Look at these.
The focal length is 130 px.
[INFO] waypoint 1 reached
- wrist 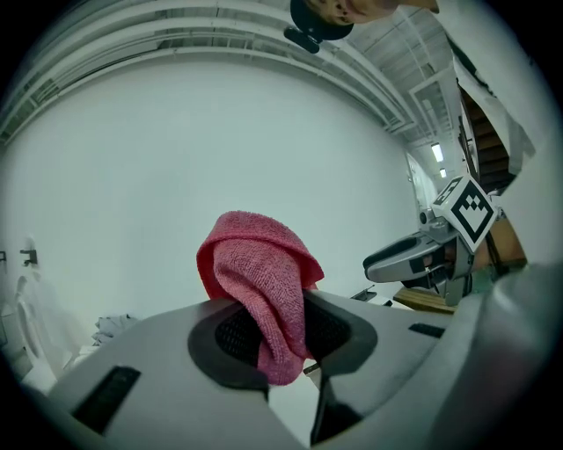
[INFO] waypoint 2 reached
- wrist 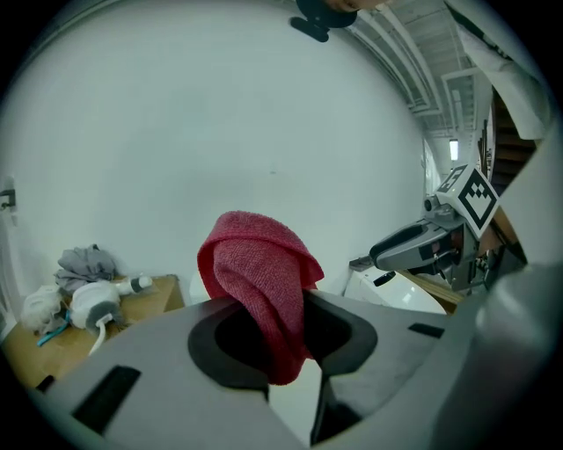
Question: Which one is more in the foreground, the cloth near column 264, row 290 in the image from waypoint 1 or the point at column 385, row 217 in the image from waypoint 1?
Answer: The cloth near column 264, row 290 in the image from waypoint 1.

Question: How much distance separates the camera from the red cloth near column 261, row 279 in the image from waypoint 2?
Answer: 0.078 metres.

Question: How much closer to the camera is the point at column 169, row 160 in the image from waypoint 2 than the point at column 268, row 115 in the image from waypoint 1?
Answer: 0.358 metres.

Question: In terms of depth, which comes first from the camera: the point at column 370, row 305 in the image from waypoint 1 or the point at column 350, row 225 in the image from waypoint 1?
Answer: The point at column 370, row 305 in the image from waypoint 1.

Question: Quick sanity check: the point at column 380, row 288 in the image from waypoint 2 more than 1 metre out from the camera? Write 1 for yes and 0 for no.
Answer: 0

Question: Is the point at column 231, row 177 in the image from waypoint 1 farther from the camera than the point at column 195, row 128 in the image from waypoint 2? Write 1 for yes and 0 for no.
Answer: 1

